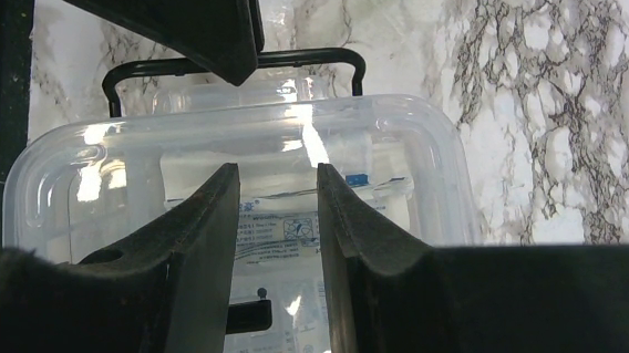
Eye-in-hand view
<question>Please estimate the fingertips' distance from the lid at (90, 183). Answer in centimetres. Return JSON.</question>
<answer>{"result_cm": 6.5}</answer>
